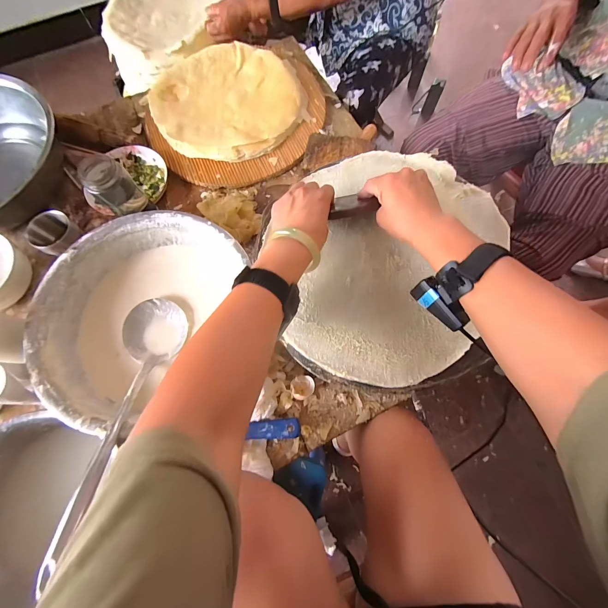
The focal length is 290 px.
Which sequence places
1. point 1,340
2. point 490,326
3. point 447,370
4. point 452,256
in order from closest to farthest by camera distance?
1. point 490,326
2. point 452,256
3. point 447,370
4. point 1,340

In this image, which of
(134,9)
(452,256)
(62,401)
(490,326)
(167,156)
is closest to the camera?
(490,326)

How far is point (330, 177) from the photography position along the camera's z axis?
47.0 cm

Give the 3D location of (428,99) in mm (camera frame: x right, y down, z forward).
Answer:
(519, -852, 1208)

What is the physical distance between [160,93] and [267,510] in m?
0.849

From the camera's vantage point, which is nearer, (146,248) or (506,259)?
(506,259)

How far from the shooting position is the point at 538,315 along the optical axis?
23.9cm

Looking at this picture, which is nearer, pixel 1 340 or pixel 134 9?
pixel 1 340

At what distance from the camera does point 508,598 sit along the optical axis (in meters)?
0.371

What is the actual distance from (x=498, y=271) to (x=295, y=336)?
0.797ft

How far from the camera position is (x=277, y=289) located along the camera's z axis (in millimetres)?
289

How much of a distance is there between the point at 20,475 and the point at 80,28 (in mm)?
2138

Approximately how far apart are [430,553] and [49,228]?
815 millimetres

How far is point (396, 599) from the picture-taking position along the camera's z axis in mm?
376

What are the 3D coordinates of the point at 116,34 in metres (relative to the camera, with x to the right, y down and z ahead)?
(-0.499, -0.715, 0.769)

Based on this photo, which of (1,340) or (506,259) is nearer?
(506,259)

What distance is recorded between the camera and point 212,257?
1.677 feet

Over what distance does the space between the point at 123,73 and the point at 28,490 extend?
3.482 feet

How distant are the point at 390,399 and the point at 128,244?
1.809 feet

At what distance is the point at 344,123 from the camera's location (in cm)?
68.4

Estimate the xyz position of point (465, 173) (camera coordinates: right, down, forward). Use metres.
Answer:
(0.406, -0.328, 0.727)

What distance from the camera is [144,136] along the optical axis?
69.8cm

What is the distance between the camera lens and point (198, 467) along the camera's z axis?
181mm
